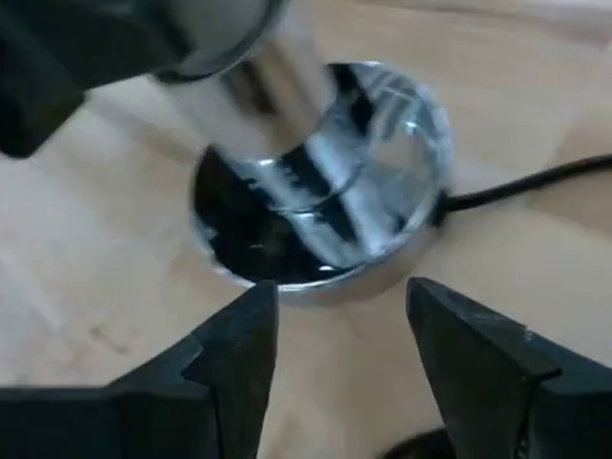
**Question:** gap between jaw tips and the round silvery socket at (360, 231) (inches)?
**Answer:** Roughly 1.2 in

